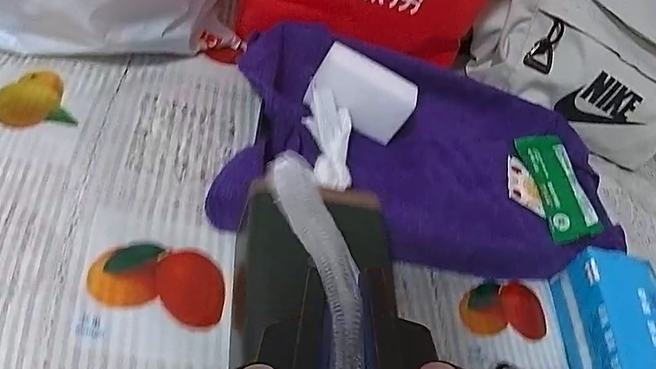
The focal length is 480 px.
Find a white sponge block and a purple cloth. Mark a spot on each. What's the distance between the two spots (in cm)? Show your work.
White sponge block: at (370, 88), depth ≈ 37.1 cm
Purple cloth: at (451, 166), depth ≈ 41.9 cm
Difference across the image ≈ 9.8 cm
Depth difference = 41.9 − 37.1 = 4.8 cm
Straight-line distance = √(difference across the image² + depth difference²) = √(9.8² + 4.8²) = 10.9 cm
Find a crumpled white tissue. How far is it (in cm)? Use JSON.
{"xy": [331, 127], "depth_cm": 35.6}
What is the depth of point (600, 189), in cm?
50.1
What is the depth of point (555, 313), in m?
0.348
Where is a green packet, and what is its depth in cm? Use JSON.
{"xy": [556, 197], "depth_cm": 42.9}
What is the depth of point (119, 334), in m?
0.228
